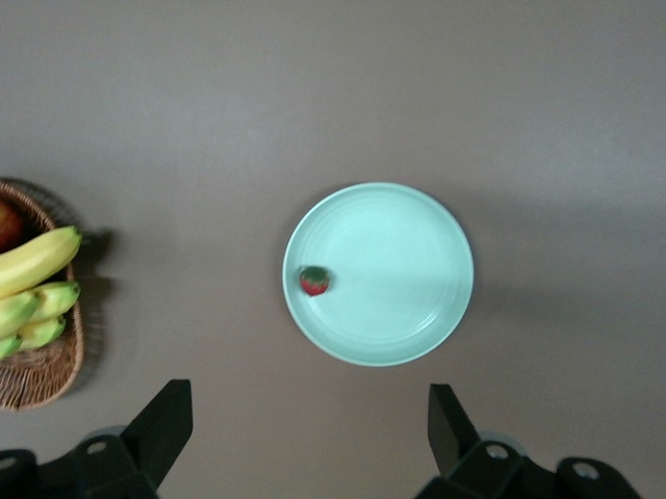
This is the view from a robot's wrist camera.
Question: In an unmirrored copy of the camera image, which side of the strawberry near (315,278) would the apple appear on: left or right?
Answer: left

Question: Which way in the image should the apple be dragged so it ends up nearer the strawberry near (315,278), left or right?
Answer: right

